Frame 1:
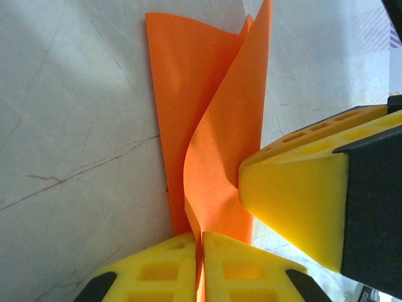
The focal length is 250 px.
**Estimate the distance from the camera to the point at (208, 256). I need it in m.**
about 0.071 m

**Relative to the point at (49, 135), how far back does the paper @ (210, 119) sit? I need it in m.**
about 0.032 m

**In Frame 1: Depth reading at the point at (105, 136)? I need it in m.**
about 0.072 m

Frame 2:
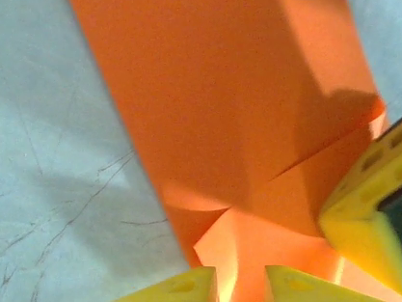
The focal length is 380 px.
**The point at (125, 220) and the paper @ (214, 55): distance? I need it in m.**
about 0.060 m

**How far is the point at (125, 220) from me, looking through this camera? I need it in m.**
about 0.120 m

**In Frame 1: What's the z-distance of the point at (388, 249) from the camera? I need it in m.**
about 0.065 m

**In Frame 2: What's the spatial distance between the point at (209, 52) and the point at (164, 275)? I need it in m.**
about 0.074 m

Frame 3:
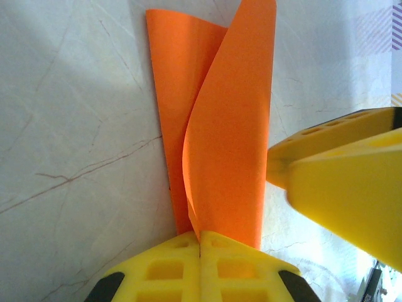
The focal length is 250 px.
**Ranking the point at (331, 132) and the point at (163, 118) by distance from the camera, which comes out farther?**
the point at (331, 132)

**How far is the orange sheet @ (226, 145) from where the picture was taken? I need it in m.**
about 0.094 m

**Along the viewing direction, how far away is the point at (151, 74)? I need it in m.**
about 0.081 m

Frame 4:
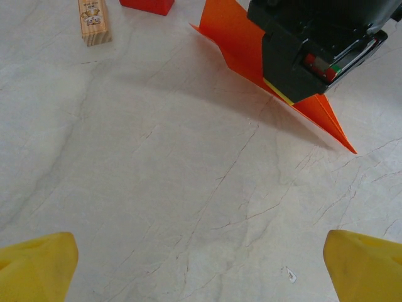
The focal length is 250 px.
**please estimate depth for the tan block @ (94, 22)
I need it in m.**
about 0.267 m

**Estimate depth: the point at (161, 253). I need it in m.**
about 0.196 m

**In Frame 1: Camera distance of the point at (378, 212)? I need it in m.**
about 0.064 m

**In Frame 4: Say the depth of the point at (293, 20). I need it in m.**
about 0.138 m

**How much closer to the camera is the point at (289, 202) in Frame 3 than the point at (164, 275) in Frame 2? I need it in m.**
0.043 m

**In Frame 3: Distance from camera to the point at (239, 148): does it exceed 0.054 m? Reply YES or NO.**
YES

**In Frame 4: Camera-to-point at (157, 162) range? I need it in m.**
about 0.223 m

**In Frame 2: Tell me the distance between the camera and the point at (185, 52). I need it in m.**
about 0.123 m

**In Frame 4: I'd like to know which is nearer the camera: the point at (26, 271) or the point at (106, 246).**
the point at (26, 271)

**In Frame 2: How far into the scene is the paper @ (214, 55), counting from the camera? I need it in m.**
about 0.126 m

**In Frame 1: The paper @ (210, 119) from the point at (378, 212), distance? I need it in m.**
about 0.059 m

